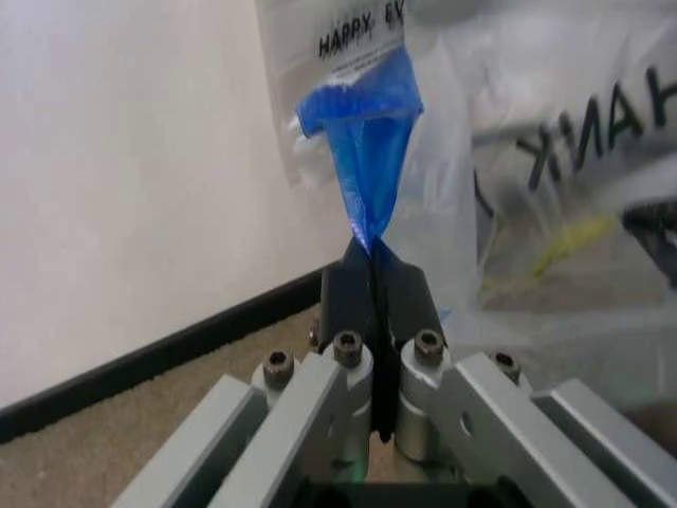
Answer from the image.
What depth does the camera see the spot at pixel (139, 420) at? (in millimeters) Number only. 513
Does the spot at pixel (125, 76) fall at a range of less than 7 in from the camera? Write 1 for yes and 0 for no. 0
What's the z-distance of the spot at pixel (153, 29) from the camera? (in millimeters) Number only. 355
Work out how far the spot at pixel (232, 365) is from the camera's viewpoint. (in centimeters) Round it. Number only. 55
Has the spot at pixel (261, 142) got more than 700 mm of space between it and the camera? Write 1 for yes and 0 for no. 0
